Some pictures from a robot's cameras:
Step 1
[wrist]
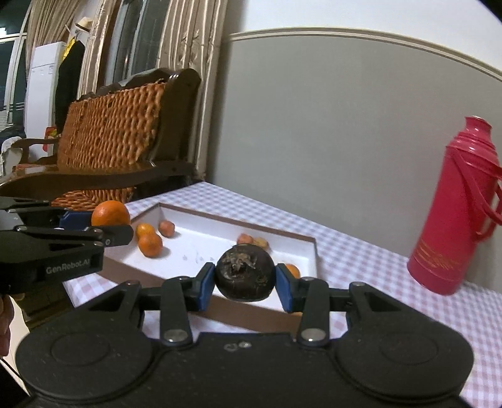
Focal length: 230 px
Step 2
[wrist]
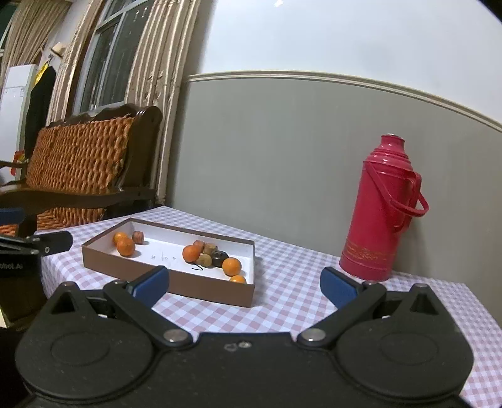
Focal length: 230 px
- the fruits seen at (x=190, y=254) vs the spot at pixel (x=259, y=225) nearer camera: the fruits seen at (x=190, y=254)
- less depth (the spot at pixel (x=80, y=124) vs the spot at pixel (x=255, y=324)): the spot at pixel (x=255, y=324)
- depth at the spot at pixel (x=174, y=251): 20.4 in
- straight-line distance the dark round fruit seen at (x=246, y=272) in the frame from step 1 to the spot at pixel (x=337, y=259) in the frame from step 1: 14.7 in
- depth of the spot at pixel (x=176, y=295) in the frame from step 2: 14.4 in
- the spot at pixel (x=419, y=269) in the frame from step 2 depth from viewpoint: 22.5 in
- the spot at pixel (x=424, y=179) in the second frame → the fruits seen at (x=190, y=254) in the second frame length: 26.8 in
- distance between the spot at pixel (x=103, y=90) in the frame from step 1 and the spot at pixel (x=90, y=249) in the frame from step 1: 56.6 in
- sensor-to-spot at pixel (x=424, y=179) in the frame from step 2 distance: 21.4 in
